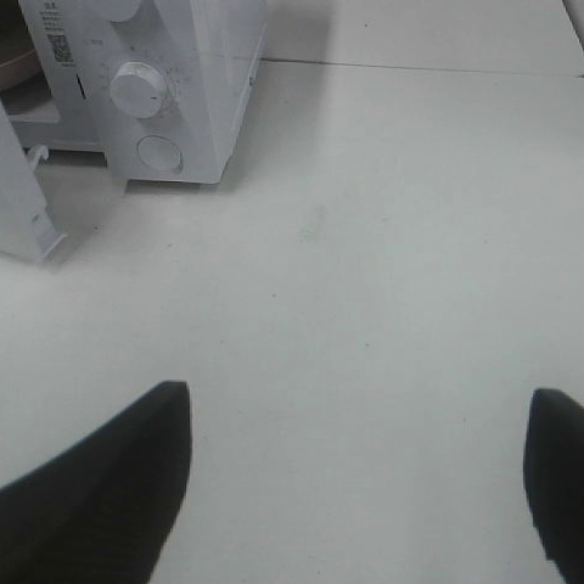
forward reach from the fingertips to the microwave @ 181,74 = 374 millimeters.
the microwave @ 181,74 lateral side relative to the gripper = Left.
